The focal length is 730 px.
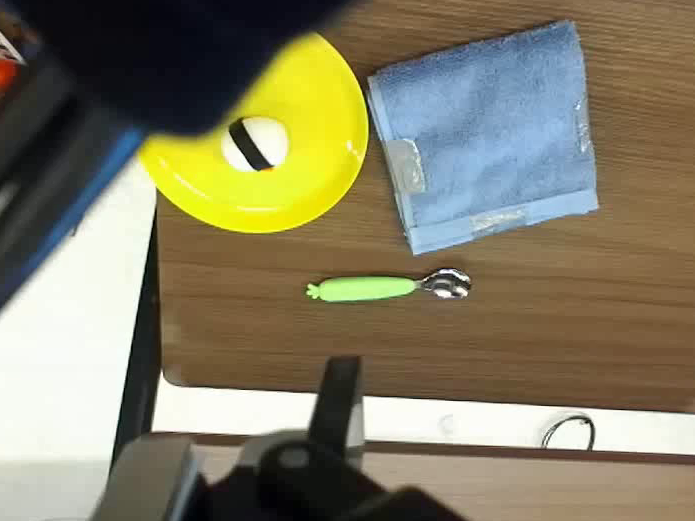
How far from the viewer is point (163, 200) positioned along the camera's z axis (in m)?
0.656

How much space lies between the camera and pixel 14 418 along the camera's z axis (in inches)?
65.20

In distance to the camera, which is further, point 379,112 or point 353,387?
point 379,112

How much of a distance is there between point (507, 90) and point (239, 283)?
298 millimetres

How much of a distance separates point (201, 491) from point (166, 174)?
21.70 inches

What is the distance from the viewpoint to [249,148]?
0.624 meters

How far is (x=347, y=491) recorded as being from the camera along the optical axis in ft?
0.337

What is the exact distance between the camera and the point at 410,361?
29.14 inches

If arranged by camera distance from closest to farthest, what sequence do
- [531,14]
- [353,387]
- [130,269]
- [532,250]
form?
[353,387], [531,14], [532,250], [130,269]

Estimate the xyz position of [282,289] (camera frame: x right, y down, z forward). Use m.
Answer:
(-0.059, 0.028, 0.698)

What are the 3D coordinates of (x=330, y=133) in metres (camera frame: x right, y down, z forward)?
(-0.012, -0.104, 0.616)

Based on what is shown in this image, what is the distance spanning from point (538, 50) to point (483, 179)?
0.381ft

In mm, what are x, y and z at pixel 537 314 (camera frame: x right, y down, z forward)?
(188, 53, 708)

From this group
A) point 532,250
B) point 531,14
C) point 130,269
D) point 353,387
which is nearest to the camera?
point 353,387

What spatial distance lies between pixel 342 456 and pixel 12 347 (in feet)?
5.205

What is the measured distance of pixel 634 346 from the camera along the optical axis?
0.727 metres

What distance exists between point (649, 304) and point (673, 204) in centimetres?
11.1

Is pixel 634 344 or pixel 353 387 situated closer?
pixel 353 387

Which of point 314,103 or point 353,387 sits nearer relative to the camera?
point 353,387

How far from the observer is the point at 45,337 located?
1.543m

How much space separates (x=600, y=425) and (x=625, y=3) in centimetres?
114.7

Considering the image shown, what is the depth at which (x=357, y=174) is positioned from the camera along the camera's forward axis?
24.68 inches

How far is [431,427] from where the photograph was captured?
4.662 ft
